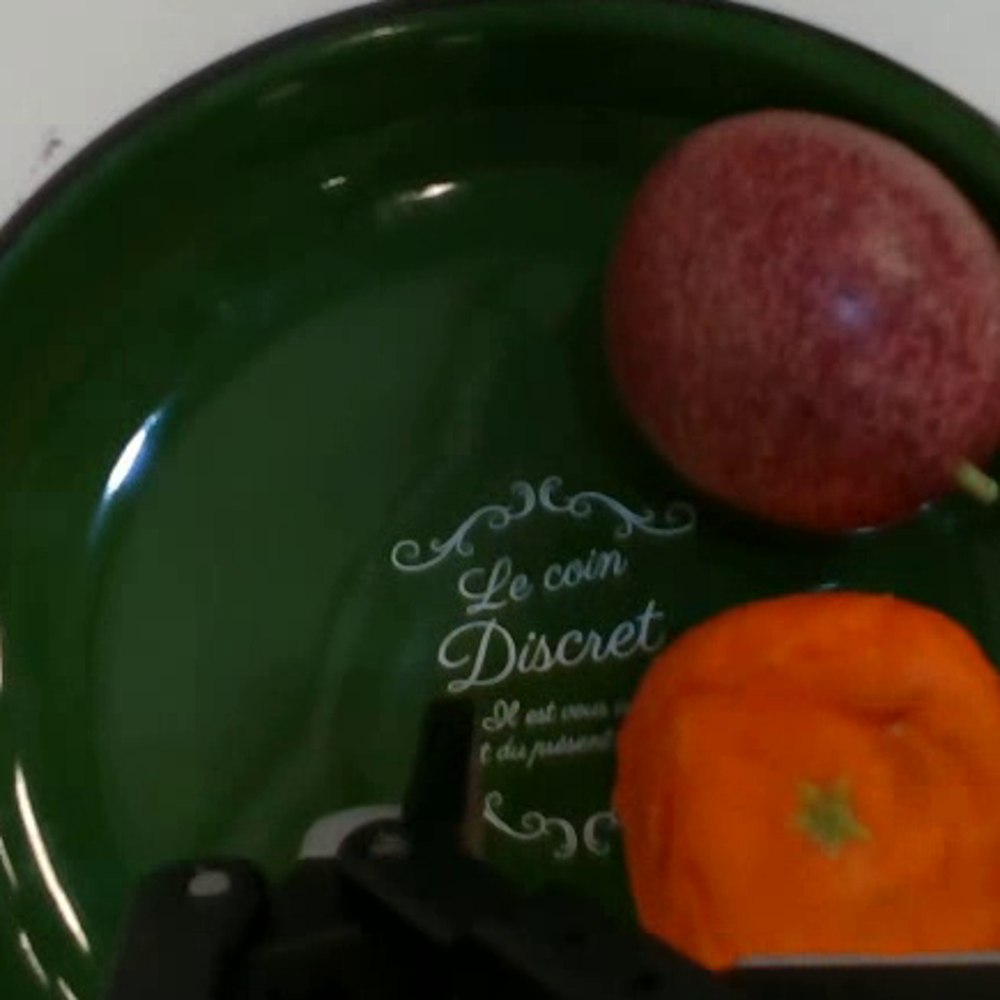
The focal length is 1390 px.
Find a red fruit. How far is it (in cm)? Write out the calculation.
Location: (817, 320)
Opposite edges: (748, 512), (887, 139)
Size in the image = sqrt((887 - 748)**2 + (512 - 139)**2) = 398 px
Actual size ~ 5.8 cm
Distance = focal length * actual size / size in the image = 1390 * 5.8 / 398 = 20.3 cm
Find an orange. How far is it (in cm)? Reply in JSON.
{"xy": [826, 782], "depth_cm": 18.3}
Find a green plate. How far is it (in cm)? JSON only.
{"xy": [203, 518], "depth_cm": 25.1}
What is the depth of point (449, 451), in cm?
24.9
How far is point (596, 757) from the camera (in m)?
0.234
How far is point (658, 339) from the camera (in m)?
0.203
